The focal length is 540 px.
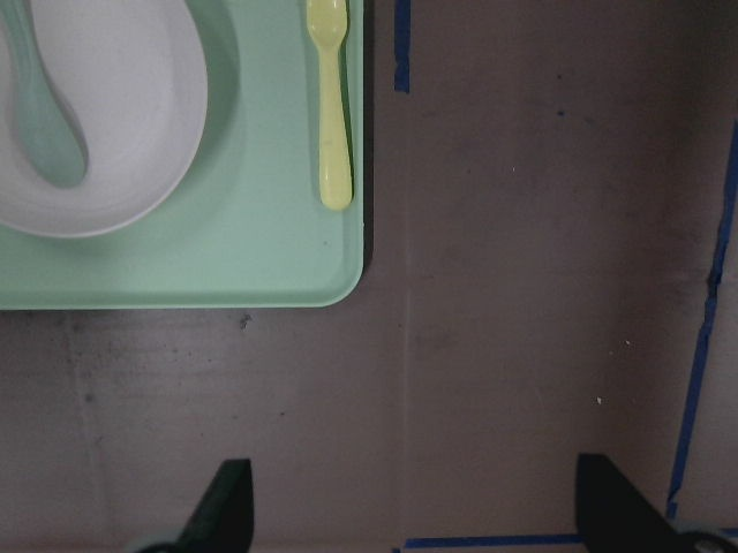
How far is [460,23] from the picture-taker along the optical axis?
0.345 m

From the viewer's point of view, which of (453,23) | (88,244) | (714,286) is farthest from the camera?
(714,286)

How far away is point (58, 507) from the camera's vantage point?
43.9 cm

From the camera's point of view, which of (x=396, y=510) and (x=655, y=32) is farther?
(x=396, y=510)

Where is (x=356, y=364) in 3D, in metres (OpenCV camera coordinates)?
(-0.011, 0.066, 0.412)

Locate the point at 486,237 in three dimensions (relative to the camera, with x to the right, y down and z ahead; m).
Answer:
(0.083, -0.029, 0.386)

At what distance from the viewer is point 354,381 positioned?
41.6 centimetres

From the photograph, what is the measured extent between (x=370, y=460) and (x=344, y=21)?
1.073 ft

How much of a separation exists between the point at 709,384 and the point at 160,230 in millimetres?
439

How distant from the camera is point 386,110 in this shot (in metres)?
0.359

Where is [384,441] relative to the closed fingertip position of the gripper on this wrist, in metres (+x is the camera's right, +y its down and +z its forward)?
(-0.001, 0.075, 0.272)

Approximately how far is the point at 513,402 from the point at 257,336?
0.208 meters

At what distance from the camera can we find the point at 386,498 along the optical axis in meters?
0.449

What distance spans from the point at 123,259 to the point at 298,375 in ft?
0.498

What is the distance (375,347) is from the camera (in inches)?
16.07

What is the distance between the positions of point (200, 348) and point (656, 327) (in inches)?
13.74

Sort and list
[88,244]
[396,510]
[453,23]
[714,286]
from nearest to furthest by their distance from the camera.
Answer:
[453,23], [88,244], [714,286], [396,510]

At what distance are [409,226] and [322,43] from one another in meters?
0.134

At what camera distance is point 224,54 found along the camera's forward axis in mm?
345

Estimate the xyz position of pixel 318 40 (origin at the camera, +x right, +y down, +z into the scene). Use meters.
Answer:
(-0.033, -0.151, 0.340)

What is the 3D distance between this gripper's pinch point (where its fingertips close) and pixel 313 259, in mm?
242

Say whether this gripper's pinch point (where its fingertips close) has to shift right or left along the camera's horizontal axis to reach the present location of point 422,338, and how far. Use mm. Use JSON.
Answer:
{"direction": "right", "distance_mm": 27}

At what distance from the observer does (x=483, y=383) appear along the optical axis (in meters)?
0.421

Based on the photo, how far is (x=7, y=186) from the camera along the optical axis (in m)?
0.361

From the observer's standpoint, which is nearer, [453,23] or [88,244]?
[453,23]

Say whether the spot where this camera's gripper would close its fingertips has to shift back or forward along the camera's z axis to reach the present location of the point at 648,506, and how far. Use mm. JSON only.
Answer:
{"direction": "back", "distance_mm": 44}
